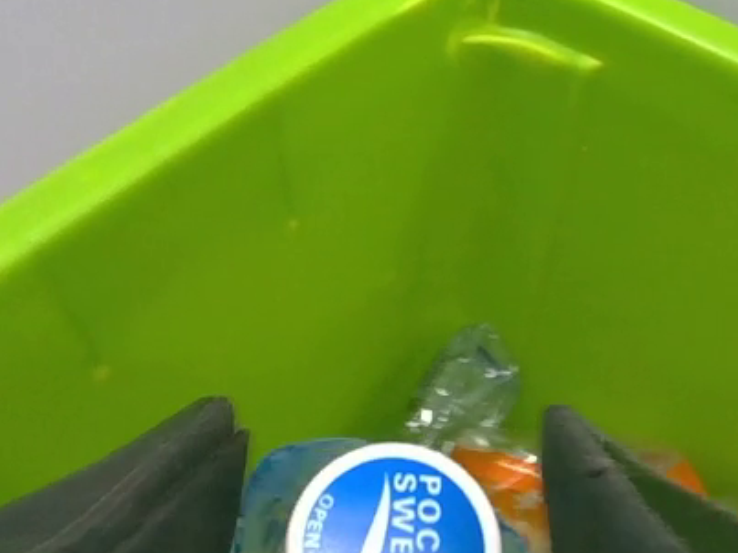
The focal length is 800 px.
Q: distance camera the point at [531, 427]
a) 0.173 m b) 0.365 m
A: b
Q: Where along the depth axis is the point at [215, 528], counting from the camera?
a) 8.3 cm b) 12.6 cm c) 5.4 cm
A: b
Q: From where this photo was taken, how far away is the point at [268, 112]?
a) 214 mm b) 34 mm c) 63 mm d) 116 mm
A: a
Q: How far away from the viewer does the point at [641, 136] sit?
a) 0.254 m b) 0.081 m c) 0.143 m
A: a
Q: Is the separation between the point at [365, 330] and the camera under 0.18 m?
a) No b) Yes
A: a
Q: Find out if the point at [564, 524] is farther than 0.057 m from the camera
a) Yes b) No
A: a
